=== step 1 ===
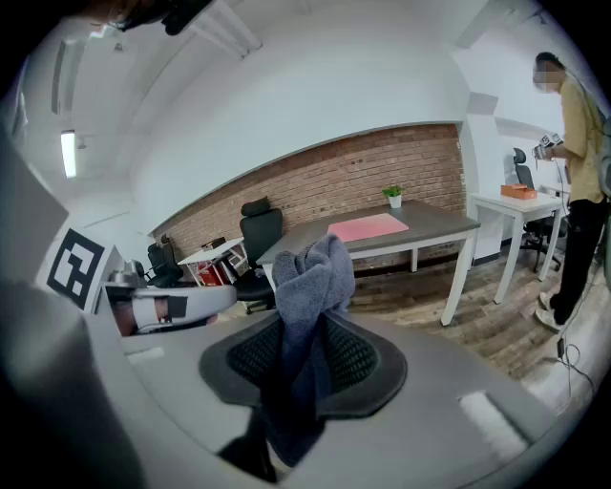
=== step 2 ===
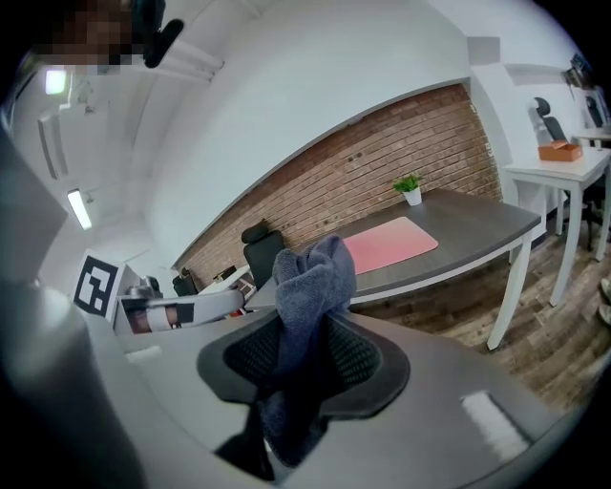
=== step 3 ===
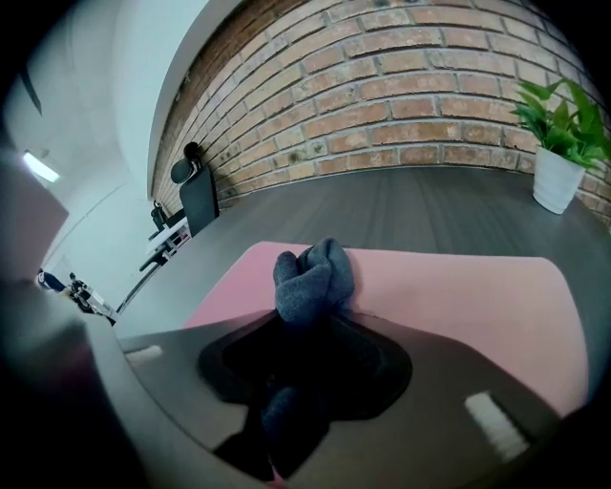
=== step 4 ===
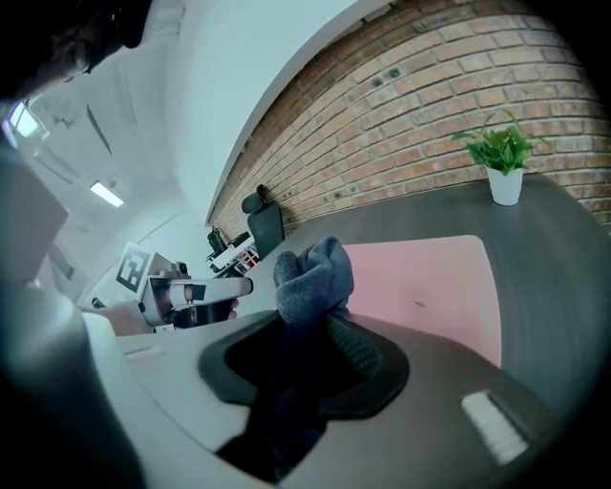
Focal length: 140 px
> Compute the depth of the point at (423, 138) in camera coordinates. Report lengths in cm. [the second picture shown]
About 71.1cm from the camera.
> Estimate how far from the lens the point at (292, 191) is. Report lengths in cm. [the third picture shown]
Maybe 43.4cm.
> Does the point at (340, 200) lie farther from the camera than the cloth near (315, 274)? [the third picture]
yes
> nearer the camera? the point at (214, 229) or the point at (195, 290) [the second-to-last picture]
It's the point at (195, 290).
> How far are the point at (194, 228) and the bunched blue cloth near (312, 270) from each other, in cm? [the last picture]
Roughly 455.4cm in a straight line.
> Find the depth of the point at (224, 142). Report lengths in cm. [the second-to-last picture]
I'd estimate 53.7cm.
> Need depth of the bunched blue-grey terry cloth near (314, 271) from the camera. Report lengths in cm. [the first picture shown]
Roughly 9.9cm from the viewpoint.
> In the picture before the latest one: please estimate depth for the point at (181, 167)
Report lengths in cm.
Its depth is about 62.5cm.
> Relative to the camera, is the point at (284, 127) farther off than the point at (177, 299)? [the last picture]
yes
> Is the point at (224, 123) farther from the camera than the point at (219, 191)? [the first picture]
no
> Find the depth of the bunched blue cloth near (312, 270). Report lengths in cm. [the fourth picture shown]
Approximately 10.7cm.
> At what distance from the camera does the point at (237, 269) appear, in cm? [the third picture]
It's 21.5cm away.
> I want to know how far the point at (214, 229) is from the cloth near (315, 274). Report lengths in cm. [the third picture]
45.1cm
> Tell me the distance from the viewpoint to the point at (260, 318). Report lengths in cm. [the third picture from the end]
Depth: 8.4cm.
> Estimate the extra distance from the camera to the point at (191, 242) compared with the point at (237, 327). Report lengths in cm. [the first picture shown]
Depth difference is 203.1cm.
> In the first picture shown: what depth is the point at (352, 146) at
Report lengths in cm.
About 113.7cm.
